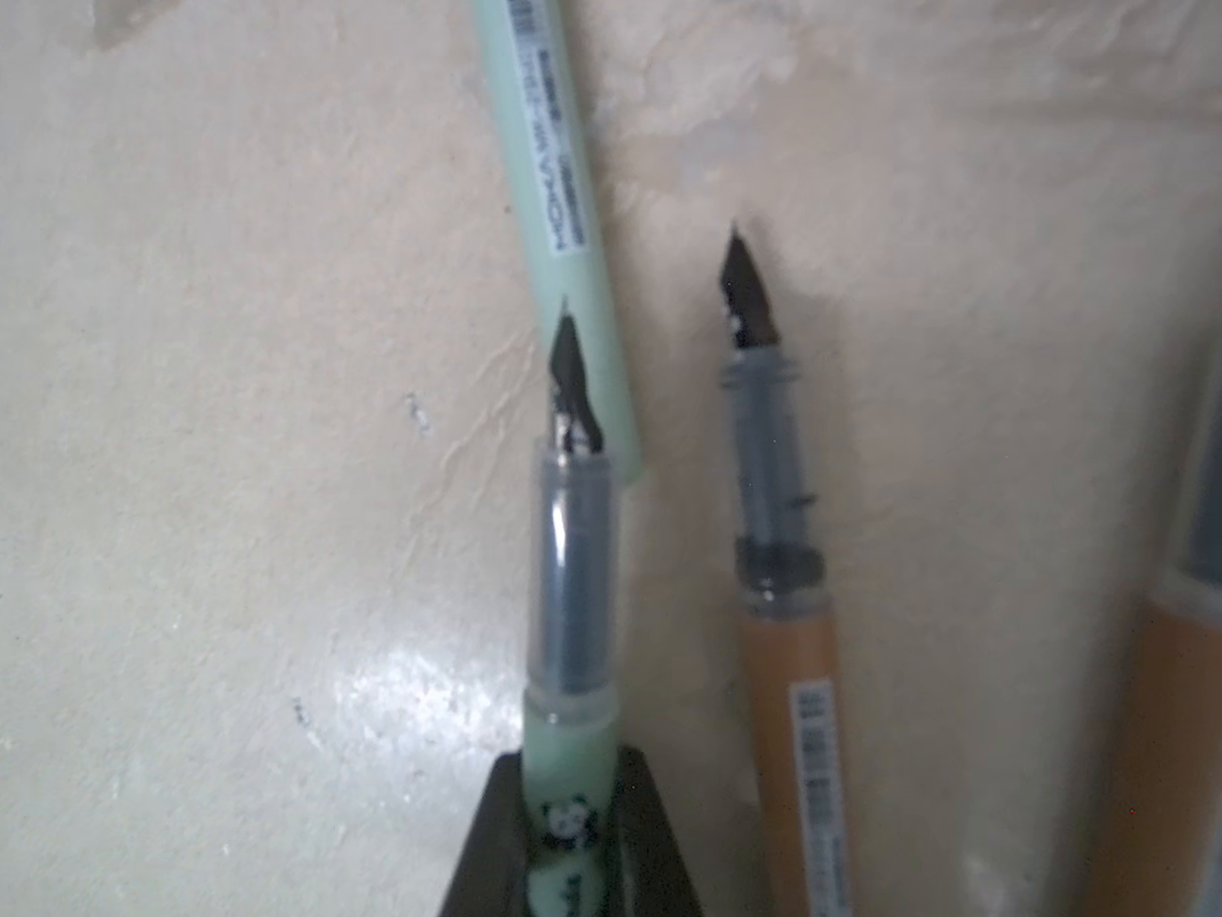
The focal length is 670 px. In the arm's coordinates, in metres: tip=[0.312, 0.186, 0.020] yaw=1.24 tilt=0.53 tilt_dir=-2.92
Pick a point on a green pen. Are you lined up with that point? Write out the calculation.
Green pen: pixel (573, 623)
Where the gripper would land: (559, 800)
Error right in the picture ≈ 0.008 m
Error up in the picture ≈ 0.029 m
Picture right, in the arm's axes = (cos(yaw), sin(yaw)) = (cos(1.24), sin(1.24)) = (0.325, 0.946)
Picture up, in the arm's axes = (-sin(yaw), cos(yaw)) = (-0.946, 0.325)
Move = error right * picture right + error up * picture up = 0.008 * (0.325, 0.946) + 0.029 * (-0.946, 0.325) = (-0.025, 0.017) m
Goal = tip + move = (0.312, 0.186) + (-0.025, 0.017) = (0.287, 0.203) m
Distance to move = sqrt((-0.025)^2 + 0.017^2) = 0.030 m
Lined up (within 0.02 m)? 0.030 >= 0.02, so no
